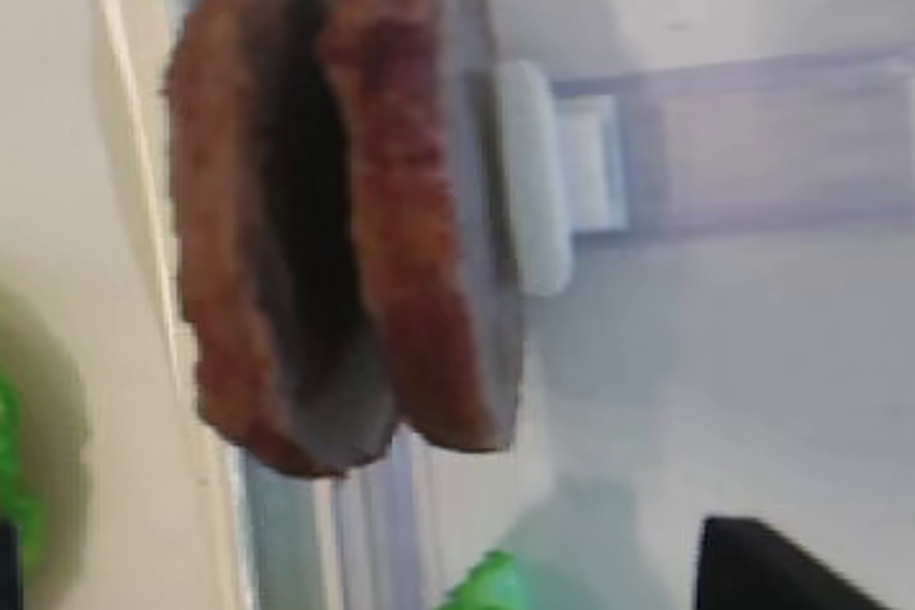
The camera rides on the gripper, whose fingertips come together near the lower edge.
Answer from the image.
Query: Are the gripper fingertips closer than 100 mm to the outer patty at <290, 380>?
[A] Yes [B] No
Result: A
